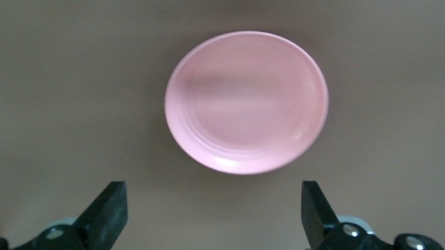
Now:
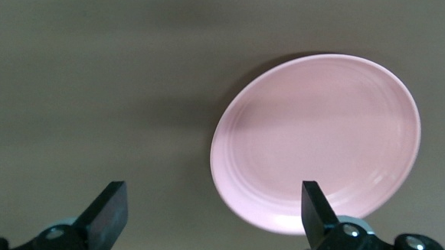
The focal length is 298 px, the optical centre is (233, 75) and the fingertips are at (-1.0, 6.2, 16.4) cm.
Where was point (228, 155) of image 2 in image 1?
[182, 110]
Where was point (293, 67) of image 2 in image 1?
[223, 41]
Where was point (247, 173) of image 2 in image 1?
[198, 125]
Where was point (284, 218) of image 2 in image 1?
[229, 161]
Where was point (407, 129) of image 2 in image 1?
[314, 93]
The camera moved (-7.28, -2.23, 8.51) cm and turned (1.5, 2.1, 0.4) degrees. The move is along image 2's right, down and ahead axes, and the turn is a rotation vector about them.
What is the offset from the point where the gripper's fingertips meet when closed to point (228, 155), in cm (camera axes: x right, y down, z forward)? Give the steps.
Same point in image 1: (182, 110)
Lens distortion: small
Without the rotation = (182, 110) rotated by (-1.5, -2.1, -0.4) degrees = (171, 119)
Parallax in x = 171 − 228 = -57 px
Pixels from centre = 171 − 233 = -62 px
Depth = (focal length × move right − pixels from centre × move ahead) ÷ parallax = (298 × (-7.28) − (-62) × 8.51) ÷ (-57) = (-2169.44 − (-527.62)) ÷ (-57) = -1641.82 ÷ (-57) = 28.8 cm
Right of the camera = (x − centre x) × depth ÷ focal length = (228 − 233) × 28.8 ÷ 298 = -0.5 cm
Down from the camera = (y − centre y) × depth ÷ focal length = (155 − 75) × 28.8 ÷ 298 = 7.7 cm
Offset = (right, down, depth) − fingertips = (-0.5, 7.7, 28.8) − (-1.0, 6.2, 16.4) = (0.5, 1.5, 12.4) cm
Is that point where the fingertips would close? no
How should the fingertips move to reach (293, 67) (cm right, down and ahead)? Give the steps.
Same point in image 1: (223, 41)
Lens distortion: small
Without the rotation = (223, 41) rotated by (-1.5, -2.1, -0.4) degrees = (212, 49)
Parallax in x = 212 − 293 = -81 px
Pixels from centre = 212 − 233 = -21 px
Depth = (focal length × move right − pixels from centre × move ahead) ÷ parallax = (298 × (-7.28) − (-21) × 8.51) ÷ (-81) = (-2169.44 − (-178.71)) ÷ (-81) = -1990.73 ÷ (-81) = 24.6 cm
Right of the camera = (x − centre x) × depth ÷ focal length = (293 − 233) × 24.6 ÷ 298 = 5.0 cm
Down from the camera = (y − centre y) × depth ÷ focal length = (67 − 75) × 24.6 ÷ 298 = -0.7 cm
Offset = (right, down, depth) − fingertips = (5.0, -0.7, 24.6) − (-1.0, 6.2, 16.4) = (6.0, -6.9, 8.2) cm
Is that point where the fingertips would close? no
